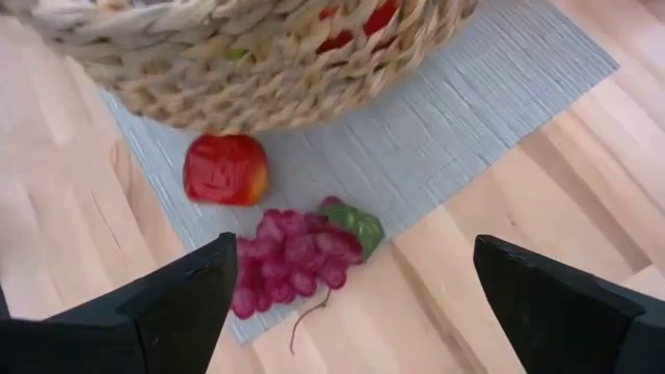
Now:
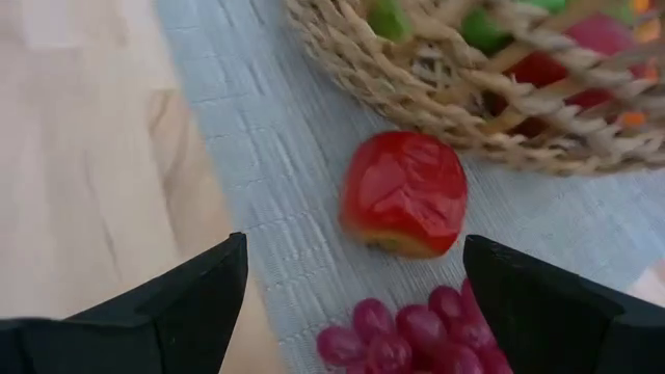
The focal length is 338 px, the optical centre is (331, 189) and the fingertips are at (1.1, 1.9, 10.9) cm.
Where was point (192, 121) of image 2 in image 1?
[132, 155]
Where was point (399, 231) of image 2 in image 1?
[205, 199]
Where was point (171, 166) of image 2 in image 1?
[128, 185]
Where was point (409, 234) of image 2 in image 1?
[210, 199]
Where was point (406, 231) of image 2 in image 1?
[207, 198]
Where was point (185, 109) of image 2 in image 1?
[127, 149]
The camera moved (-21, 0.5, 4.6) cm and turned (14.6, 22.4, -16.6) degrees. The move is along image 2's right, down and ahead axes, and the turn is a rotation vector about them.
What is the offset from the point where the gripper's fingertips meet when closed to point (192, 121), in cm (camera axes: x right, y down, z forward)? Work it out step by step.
Same point in image 1: (132, 155)
Lens distortion: small
Without the rotation = (132, 155) rotated by (-14.6, -22.4, 16.6) degrees = (-91, 144)
Shift in x = -91 − 192 = -283 px
Pixels from centre = -91 − 331 = -422 px
Depth = (focal length × move right − pixels from centre × move ahead) ÷ shift = (338 × (-21) − (-422) × 4.6) ÷ (-283) = (-7098 − (-1941.2)) ÷ (-283) = -5156.8 ÷ (-283) = 18.2 cm
Right of the camera = (x − centre x) × depth ÷ focal length = (192 − 331) × 18.2 ÷ 338 = -7.5 cm
Down from the camera = (y − centre y) × depth ÷ focal length = (121 − 189) × 18.2 ÷ 338 = -3.7 cm
Offset = (right, down, depth) − fingertips = (-7.5, -3.7, 18.2) − (1.1, 1.9, 10.9) = (-8.6, -5.6, 7.3) cm
If I closed now, would that point be between the fingertips? no
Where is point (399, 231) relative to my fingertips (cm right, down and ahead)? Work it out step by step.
Same point in image 1: (205, 199)
Lens distortion: small
Without the rotation = (205, 199) rotated by (-14.6, -22.4, 16.6) degrees = (0, 231)
Shift in x = 0 − 399 = -399 px
Pixels from centre = 0 − 331 = -331 px
Depth = (focal length × move right − pixels from centre × move ahead) ÷ shift = (338 × (-21) − (-331) × 4.6) ÷ (-399) = (-7098 − (-1522.6)) ÷ (-399) = -5575.4 ÷ (-399) = 14.0 cm
Right of the camera = (x − centre x) × depth ÷ focal length = (399 − 331) × 14.0 ÷ 338 = 2.8 cm
Down from the camera = (y − centre y) × depth ÷ focal length = (231 − 189) × 14.0 ÷ 338 = 1.7 cm
Offset = (right, down, depth) − fingertips = (2.8, 1.7, 14.0) − (1.1, 1.9, 10.9) = (1.7, -0.2, 3.1) cm
If I closed now, would that point be between the fingertips? no
